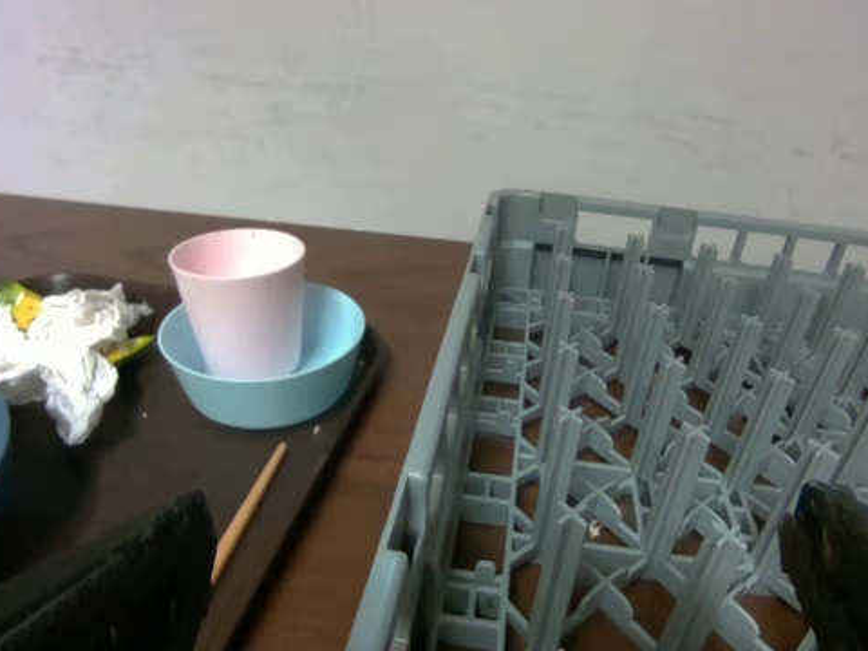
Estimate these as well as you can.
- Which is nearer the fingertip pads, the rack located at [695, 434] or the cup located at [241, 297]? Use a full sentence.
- Weighing the rack located at [695, 434] against the cup located at [241, 297], the one closer to the hand is the rack.
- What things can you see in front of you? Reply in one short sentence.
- I can see a pale pink cup in a light blue bowl, crumpled white tissue and a thin wooden stick on a dark tray, with a grey plastic rack beside it.
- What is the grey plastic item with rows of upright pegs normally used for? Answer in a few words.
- Holding dishes for washing
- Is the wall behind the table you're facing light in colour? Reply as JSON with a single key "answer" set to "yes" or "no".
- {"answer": "yes"}
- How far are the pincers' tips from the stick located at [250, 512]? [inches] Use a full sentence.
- Measured from the fingertips, the stick located at [250, 512] is 9 inches away.
